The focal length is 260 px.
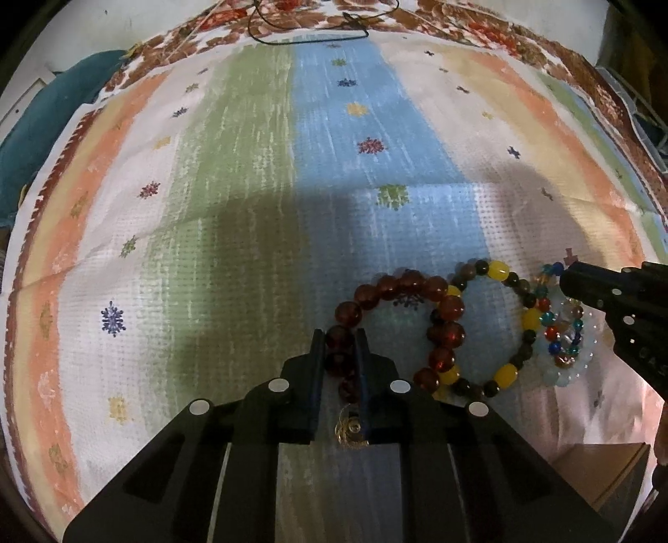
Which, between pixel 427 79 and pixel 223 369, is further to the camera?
pixel 427 79

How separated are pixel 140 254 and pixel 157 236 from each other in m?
0.019

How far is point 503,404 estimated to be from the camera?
110 millimetres

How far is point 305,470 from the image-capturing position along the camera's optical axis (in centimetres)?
9.9

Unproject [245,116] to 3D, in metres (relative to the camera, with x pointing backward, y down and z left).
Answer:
(-0.195, -0.148, 0.086)

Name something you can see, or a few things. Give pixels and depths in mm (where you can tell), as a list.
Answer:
- brown-and-yellow bracelet (499,272)
- dark red bracelet (401,288)
- small gold charm (352,430): 109 mm

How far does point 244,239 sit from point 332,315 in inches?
2.70

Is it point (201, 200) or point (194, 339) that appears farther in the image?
point (201, 200)

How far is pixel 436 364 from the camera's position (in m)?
0.114

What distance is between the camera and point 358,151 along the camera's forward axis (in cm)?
17.4

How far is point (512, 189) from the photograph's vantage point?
0.521ft

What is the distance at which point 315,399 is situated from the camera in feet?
0.239

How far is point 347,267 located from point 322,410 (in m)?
0.076

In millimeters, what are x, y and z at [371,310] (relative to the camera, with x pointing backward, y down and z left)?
(-133, 18, -17)

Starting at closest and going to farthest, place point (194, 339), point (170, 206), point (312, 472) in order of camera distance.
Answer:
point (312, 472) < point (194, 339) < point (170, 206)

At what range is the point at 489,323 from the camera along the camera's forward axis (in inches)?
5.04

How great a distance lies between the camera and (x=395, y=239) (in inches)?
5.72
